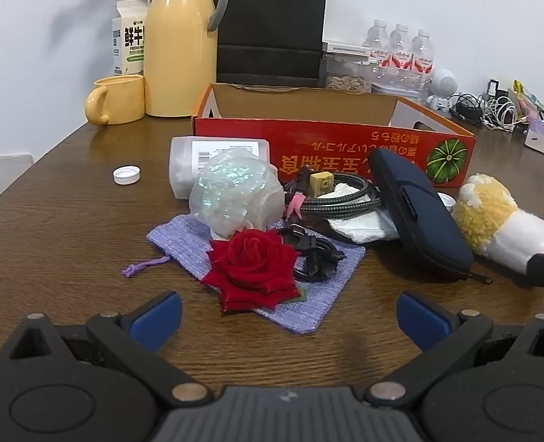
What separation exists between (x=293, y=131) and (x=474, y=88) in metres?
0.821

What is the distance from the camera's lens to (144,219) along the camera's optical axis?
0.284 meters

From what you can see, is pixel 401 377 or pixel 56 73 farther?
pixel 56 73

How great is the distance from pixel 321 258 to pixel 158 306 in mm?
136

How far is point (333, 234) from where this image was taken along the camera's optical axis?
11.02 inches

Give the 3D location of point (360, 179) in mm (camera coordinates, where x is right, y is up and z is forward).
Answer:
(81, 38, 303)

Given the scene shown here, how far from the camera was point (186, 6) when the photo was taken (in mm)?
478

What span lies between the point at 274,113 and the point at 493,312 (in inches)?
17.34

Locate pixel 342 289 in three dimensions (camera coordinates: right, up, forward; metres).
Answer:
(0.048, -0.047, 0.225)

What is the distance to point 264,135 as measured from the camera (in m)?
0.321

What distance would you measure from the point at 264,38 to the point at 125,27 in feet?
0.960

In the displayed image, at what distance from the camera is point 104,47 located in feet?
2.309

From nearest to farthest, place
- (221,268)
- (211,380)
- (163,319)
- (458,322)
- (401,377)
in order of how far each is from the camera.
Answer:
(401,377) → (458,322) → (163,319) → (211,380) → (221,268)

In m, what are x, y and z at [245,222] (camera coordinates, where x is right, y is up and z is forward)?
(-0.017, -0.001, 0.219)

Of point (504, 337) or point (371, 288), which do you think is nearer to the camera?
point (504, 337)

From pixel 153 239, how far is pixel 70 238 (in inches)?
3.33

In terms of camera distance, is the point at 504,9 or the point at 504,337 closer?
the point at 504,337

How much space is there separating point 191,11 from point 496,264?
57.0cm

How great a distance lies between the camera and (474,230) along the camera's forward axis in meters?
0.245

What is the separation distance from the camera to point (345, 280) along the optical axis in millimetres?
227

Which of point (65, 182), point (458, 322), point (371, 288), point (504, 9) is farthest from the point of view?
point (504, 9)

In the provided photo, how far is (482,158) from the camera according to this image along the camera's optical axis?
0.513 metres

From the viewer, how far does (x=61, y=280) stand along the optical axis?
0.691ft
